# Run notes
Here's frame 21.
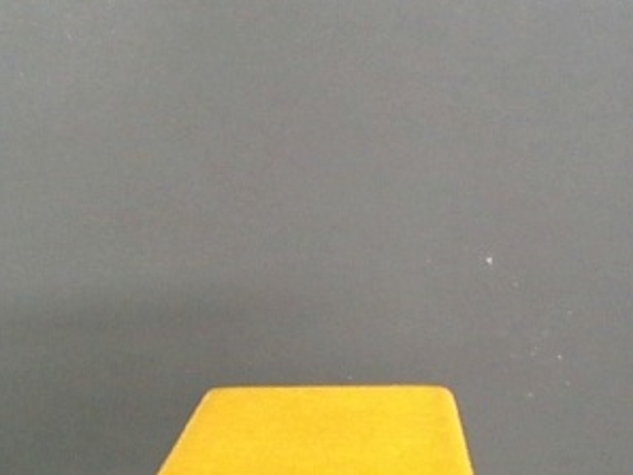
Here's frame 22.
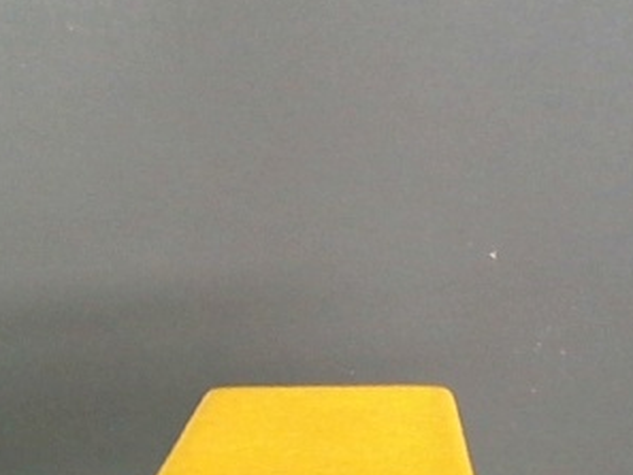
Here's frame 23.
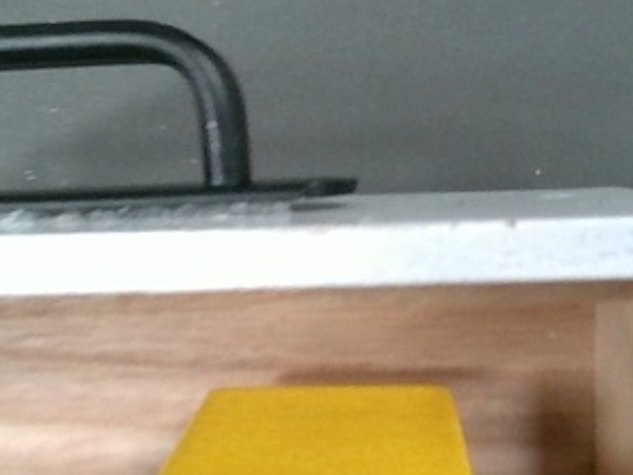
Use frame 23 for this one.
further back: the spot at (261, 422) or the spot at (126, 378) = spot at (126, 378)
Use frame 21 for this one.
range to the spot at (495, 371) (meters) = 0.565
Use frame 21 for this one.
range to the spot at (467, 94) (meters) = 0.523
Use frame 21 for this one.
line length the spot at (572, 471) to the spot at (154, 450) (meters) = 0.300
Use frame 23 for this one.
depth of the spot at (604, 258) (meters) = 0.111
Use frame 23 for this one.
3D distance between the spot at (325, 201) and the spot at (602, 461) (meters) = 0.087
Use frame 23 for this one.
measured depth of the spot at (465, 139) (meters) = 0.295
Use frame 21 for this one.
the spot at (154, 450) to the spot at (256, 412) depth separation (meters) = 0.439
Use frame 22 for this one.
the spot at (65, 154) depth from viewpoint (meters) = 0.538
